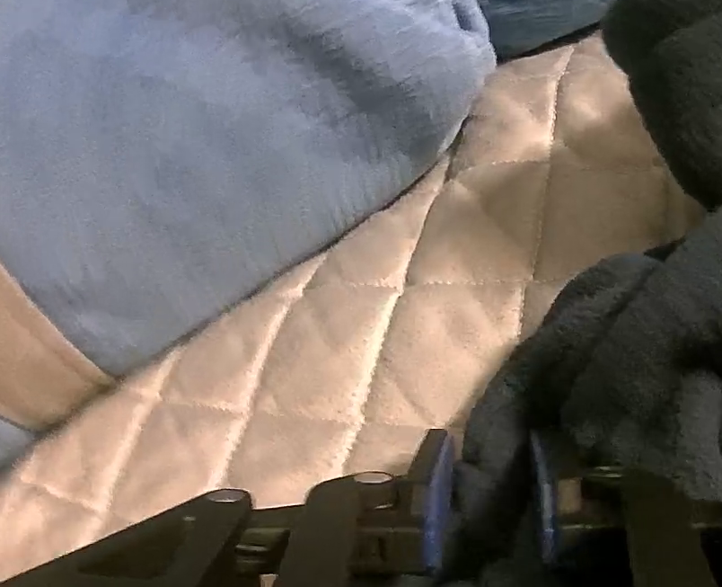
Report the depth value at the quilted bed cover at column 356, row 315. Roughly is fine. Tell me briefly.
Close to 219 mm.
whats closer to the camera the surface at column 339, row 191 or the surface at column 491, row 287
Tell me briefly.
The surface at column 491, row 287 sits closer.
Estimate the real-world distance between the surface at column 392, row 533 and the quilted bed cover at column 356, row 315. Roughly is fine. Tell me briefly.
approx 127 mm
